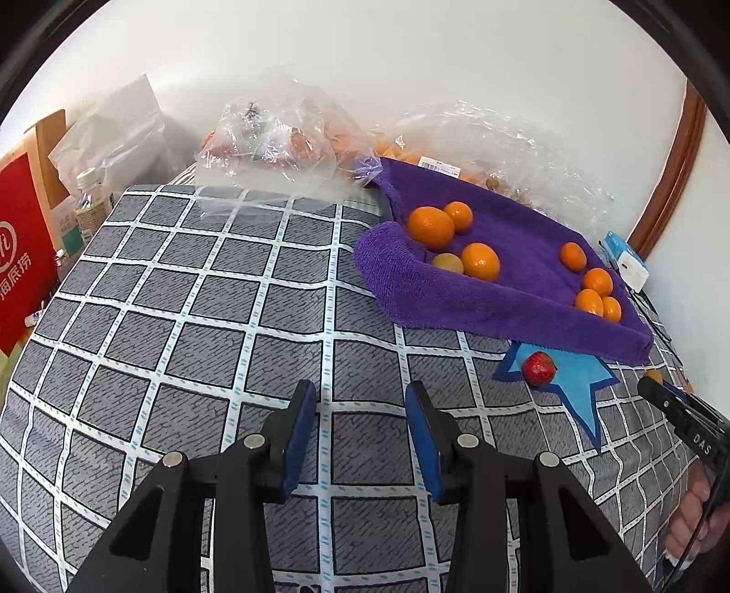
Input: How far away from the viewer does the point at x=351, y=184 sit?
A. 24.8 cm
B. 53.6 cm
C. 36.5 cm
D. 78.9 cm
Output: A.
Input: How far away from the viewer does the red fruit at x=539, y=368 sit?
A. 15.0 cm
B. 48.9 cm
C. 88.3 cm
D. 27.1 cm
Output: A.
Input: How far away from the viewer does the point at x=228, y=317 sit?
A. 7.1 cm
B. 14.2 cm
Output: B.
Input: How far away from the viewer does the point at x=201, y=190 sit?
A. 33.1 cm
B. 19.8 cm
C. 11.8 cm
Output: B.
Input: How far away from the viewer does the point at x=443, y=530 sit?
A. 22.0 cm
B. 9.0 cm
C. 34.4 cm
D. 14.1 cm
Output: B.
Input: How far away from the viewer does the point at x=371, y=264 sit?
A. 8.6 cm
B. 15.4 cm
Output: B.
